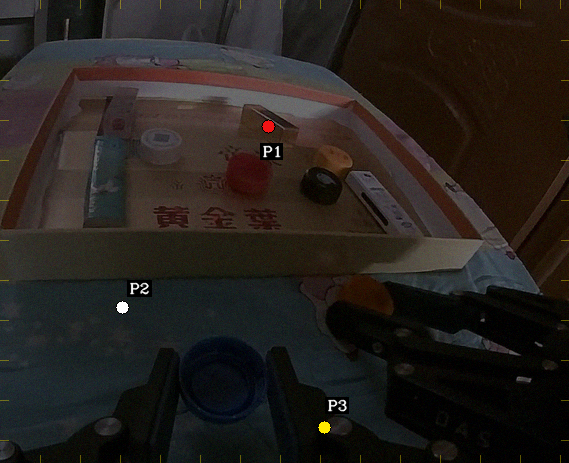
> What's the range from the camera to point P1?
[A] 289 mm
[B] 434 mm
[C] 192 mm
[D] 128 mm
A
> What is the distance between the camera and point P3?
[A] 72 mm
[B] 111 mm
A
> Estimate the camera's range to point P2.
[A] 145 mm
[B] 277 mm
A
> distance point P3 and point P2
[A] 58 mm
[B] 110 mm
B
